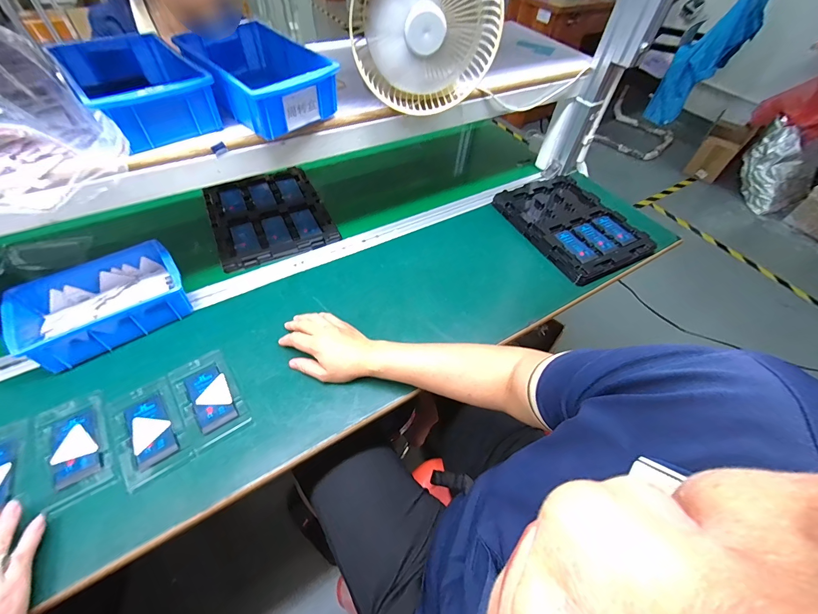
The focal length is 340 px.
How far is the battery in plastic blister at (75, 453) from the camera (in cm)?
42.1
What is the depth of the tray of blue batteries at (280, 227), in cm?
70.6
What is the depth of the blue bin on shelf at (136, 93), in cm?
44.6
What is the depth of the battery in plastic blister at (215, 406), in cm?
46.9
